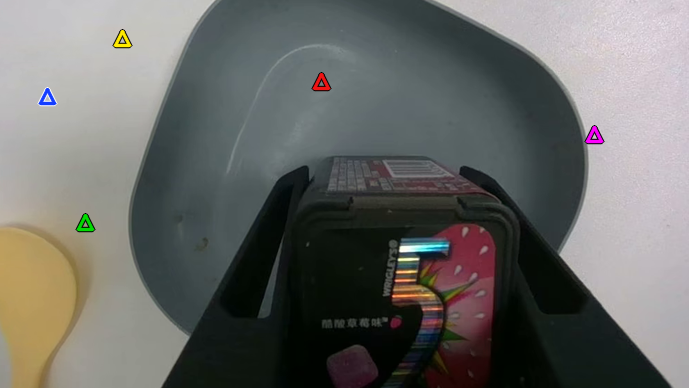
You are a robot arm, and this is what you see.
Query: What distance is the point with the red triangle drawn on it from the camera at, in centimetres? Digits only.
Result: 16
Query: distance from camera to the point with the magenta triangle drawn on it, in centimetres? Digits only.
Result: 16
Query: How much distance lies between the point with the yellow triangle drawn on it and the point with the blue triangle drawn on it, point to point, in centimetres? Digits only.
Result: 4
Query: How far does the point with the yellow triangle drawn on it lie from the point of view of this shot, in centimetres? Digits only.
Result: 17
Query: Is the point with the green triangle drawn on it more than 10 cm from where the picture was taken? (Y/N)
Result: Y
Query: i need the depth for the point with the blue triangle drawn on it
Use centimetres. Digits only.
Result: 17
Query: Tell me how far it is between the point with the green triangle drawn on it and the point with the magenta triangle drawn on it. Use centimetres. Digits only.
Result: 20
